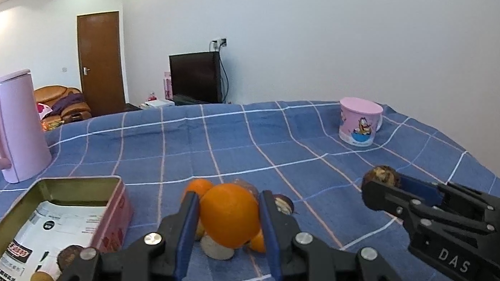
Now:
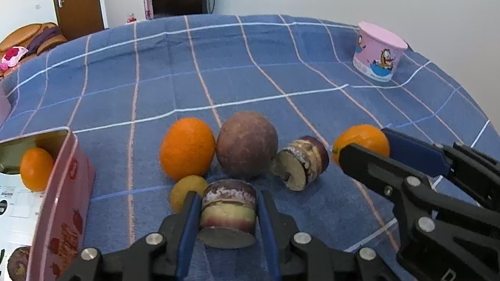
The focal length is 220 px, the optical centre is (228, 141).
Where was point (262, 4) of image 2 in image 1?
[271, 87]
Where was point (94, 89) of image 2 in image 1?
[129, 157]
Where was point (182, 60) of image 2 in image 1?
[198, 141]
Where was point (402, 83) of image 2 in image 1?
[383, 144]
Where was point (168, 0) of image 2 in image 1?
[185, 81]
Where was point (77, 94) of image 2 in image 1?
[114, 158]
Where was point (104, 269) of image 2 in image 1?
on the gripper
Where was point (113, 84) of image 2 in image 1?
[144, 155]
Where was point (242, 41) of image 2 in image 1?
[245, 126]
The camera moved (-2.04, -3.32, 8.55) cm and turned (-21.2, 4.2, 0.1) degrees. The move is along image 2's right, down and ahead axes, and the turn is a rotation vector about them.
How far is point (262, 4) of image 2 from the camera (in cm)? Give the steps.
In image 1: (271, 87)
Lens distortion: too large to triangulate
Depth ≈ 115.8 cm
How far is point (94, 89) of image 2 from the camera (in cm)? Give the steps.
In image 1: (129, 157)
Lens distortion: too large to triangulate
Depth ≈ 27.1 cm
